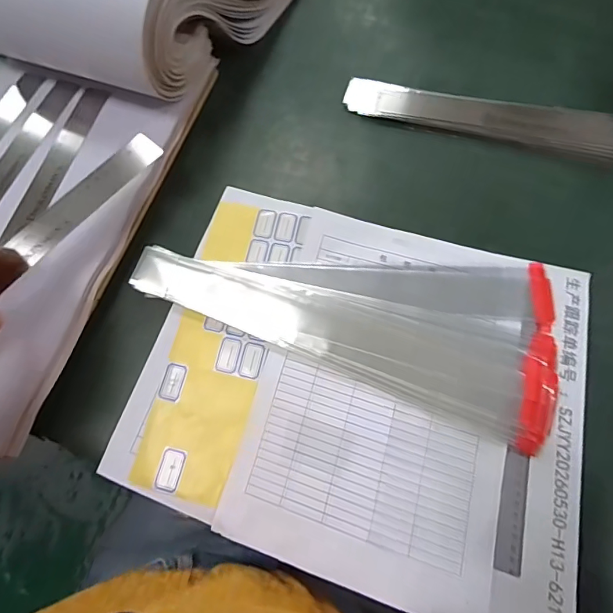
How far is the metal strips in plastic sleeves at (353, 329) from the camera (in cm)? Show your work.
Edges: (143, 250), (553, 423)
Actual span: about 40.5 cm
Span in pixels = sqrt((553 - 143)^2 + (423 - 250)^2) = 445 px
Focal length: about 440 px
Depth = focal length * actual span / span in pixels = 440 * 40.5 / 445 = 40.0 cm
